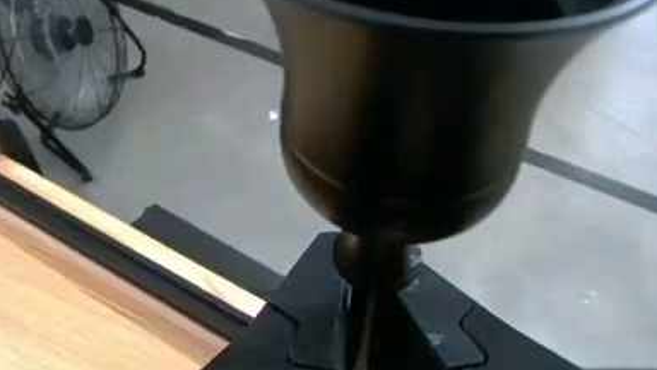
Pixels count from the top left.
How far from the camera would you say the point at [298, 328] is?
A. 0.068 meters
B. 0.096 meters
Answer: A.
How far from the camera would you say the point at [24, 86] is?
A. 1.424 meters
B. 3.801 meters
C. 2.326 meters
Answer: A.
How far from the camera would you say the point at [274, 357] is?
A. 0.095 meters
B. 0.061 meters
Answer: B.
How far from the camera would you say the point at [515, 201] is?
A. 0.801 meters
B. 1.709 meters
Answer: B.
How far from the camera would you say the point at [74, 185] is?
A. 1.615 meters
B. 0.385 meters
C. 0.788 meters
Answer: A.
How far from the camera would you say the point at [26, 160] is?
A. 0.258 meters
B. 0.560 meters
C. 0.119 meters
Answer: B.
